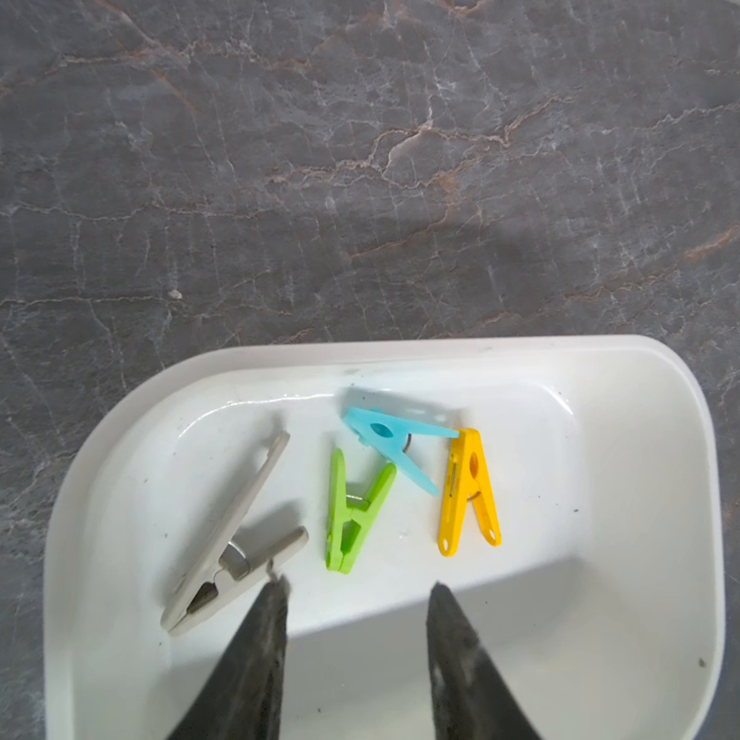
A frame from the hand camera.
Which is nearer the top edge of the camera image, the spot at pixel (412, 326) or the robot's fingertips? the spot at pixel (412, 326)
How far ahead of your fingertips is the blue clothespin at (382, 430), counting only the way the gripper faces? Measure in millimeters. approximately 89 millimeters
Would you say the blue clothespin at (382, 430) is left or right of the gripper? right
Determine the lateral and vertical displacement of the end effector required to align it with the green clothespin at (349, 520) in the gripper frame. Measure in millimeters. left: 1 millimeter / down: 50 millimeters
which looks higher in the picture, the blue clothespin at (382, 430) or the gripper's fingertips the blue clothespin at (382, 430)
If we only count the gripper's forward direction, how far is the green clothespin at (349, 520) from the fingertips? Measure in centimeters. approximately 7.1 centimeters
